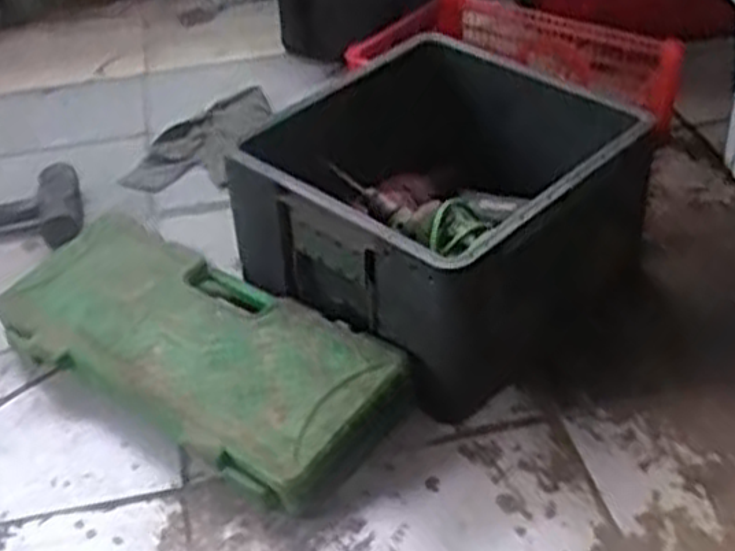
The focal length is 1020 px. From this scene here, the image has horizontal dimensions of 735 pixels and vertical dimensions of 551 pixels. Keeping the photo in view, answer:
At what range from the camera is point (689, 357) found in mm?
1128

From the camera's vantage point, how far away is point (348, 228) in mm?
1068

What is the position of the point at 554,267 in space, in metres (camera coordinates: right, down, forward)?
(0.199, -0.008, 1.085)

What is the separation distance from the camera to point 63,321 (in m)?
1.176

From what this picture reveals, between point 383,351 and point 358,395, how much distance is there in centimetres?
7.0

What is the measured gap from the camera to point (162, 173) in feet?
4.824

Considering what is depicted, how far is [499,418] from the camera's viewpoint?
1.096 meters

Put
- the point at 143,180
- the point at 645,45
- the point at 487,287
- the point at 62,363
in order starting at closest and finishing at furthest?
the point at 487,287
the point at 62,363
the point at 143,180
the point at 645,45

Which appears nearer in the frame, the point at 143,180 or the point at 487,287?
the point at 487,287

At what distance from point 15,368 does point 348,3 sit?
82.3cm

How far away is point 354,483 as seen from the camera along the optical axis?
101.8cm

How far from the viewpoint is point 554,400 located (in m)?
1.096

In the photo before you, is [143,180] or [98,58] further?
[98,58]

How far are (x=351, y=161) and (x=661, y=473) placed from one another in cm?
51.7

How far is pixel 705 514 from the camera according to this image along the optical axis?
38.77 inches

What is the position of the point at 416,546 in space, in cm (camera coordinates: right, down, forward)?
(4.7, 25.9, 96.6)

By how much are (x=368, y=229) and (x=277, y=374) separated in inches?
7.09

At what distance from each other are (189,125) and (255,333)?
570mm

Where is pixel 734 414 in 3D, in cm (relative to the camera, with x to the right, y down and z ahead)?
(38.8, 14.7, 107.9)

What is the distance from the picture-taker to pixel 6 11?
1.993 m

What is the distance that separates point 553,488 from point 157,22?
117.8 cm

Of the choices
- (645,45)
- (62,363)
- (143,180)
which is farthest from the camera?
(645,45)
